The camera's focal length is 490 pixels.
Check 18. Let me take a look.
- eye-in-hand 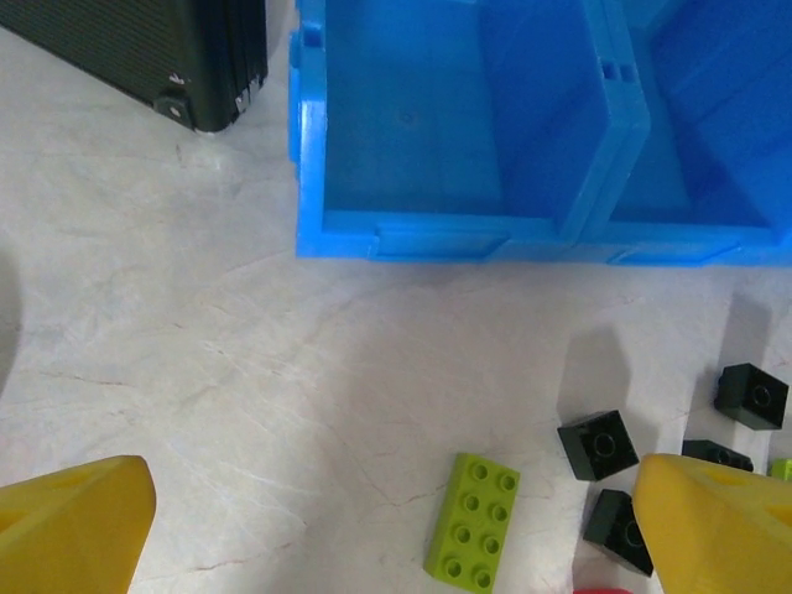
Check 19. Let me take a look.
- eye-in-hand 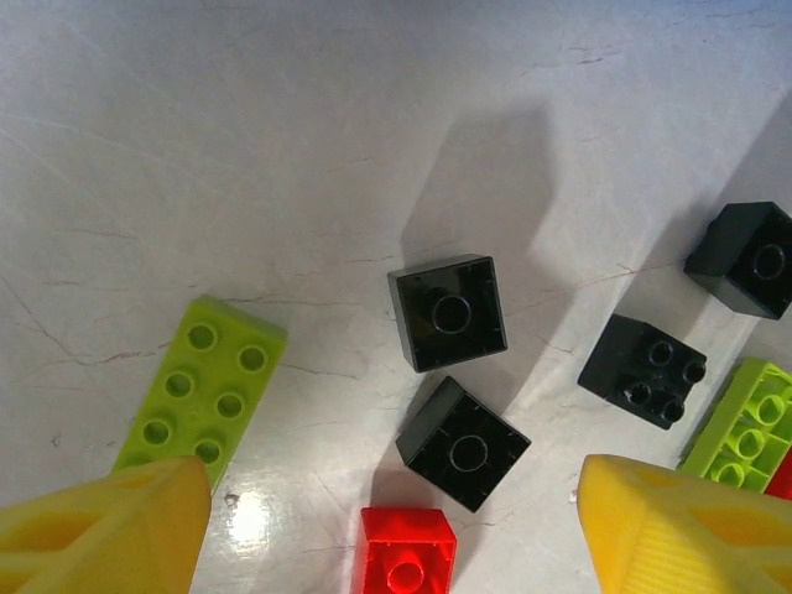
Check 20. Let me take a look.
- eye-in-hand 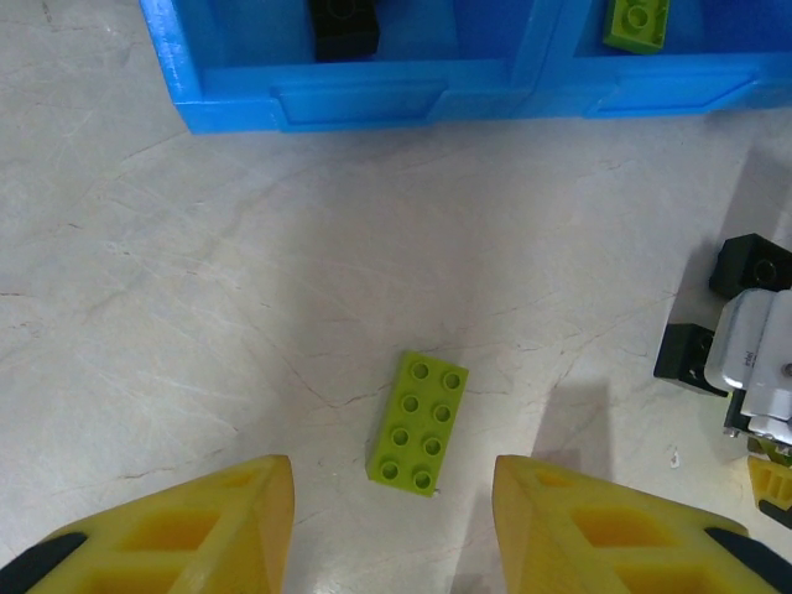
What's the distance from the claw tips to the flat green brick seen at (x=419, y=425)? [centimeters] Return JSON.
{"estimate_cm": 13.9}
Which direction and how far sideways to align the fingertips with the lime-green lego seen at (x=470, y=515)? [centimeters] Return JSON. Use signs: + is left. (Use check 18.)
{"left_cm": -4.2}
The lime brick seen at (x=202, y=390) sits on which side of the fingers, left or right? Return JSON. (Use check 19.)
{"estimate": "left"}
